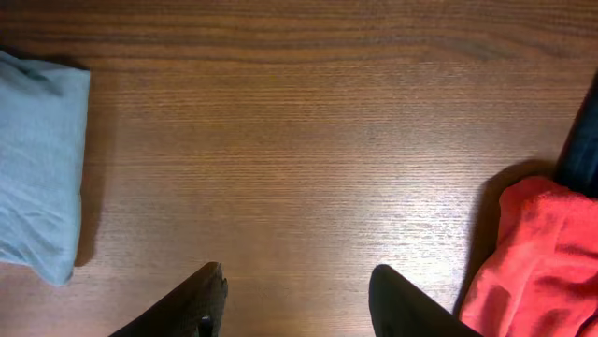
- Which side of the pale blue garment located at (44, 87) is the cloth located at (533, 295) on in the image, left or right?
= right
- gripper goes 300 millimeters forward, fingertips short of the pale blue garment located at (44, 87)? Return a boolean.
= False
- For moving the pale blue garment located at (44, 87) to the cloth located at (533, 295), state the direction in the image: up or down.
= down
